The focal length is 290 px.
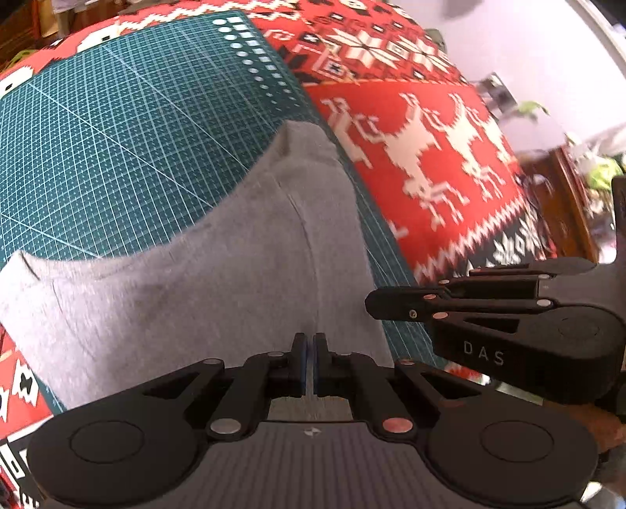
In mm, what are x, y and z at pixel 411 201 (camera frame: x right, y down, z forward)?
(92, -65, 253)

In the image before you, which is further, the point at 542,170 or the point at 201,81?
the point at 542,170

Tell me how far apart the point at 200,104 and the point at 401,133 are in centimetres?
19.7

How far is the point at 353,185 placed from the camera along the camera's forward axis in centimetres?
23.2

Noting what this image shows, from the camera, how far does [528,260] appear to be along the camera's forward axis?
1.042 ft

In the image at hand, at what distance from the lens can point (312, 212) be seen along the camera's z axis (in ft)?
0.625

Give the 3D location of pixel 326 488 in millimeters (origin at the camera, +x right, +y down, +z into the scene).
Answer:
(3, 38, 41)

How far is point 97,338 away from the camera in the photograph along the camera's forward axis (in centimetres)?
13.1

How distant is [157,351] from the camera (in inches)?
5.72

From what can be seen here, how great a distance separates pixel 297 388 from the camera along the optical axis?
3.57 inches

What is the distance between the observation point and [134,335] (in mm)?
142

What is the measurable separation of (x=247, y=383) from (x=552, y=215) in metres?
0.491

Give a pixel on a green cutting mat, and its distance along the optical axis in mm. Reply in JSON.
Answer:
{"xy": [117, 137], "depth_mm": 167}

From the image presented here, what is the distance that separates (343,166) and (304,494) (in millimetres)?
229

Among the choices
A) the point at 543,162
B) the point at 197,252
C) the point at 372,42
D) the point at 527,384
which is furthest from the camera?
the point at 543,162

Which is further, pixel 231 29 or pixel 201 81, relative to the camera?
pixel 231 29

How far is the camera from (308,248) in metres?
0.186

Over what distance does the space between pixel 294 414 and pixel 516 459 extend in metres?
0.146

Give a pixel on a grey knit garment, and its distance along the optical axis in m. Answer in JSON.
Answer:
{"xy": [234, 282], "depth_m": 0.169}
